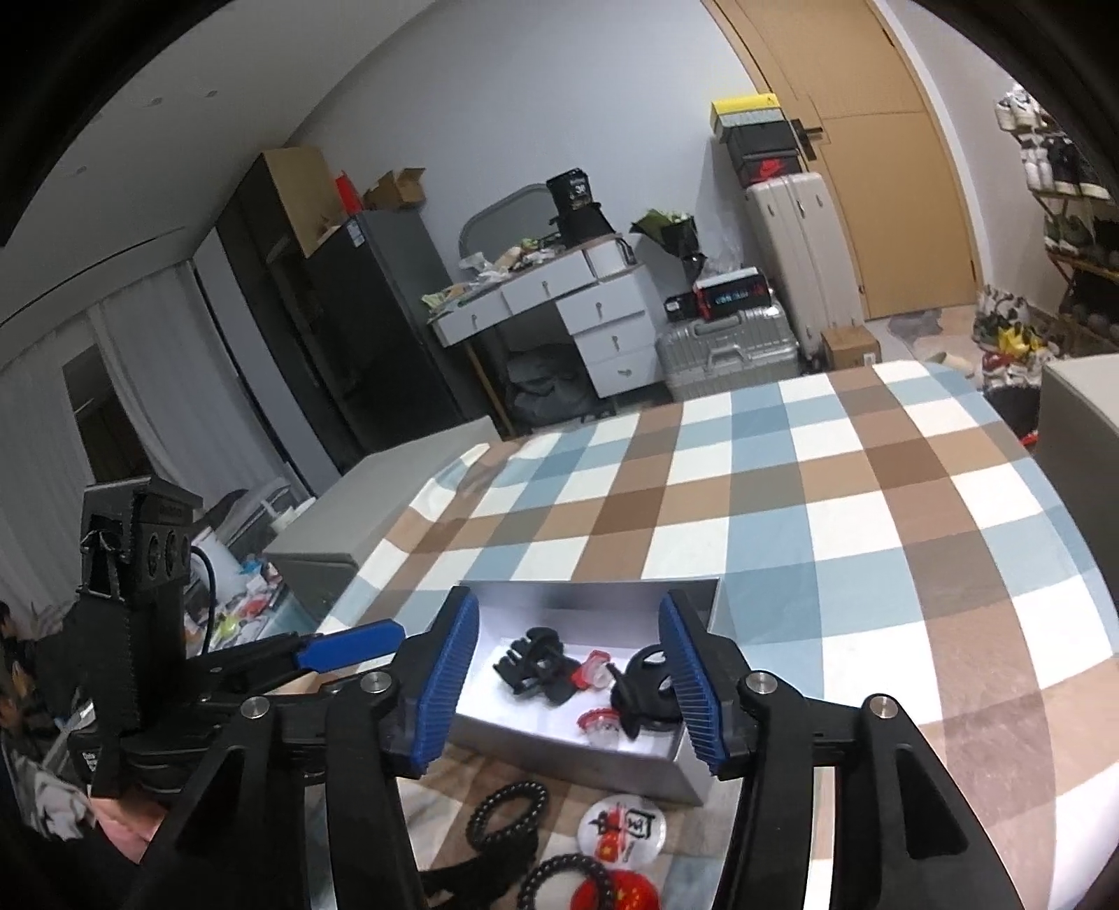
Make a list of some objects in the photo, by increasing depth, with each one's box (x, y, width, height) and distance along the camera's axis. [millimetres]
- round white badge: [577, 794, 90, 75], 152 mm
- black coiled hair tie: [466, 780, 83, 73], 162 mm
- gray open box: [450, 579, 277, 226], 240 mm
- small cardboard box: [822, 326, 59, 45], 1112 mm
- black shoe box: [736, 153, 67, 36], 1175 mm
- silver suitcase: [656, 302, 144, 99], 1262 mm
- small cardboard box: [363, 167, 63, 44], 1772 mm

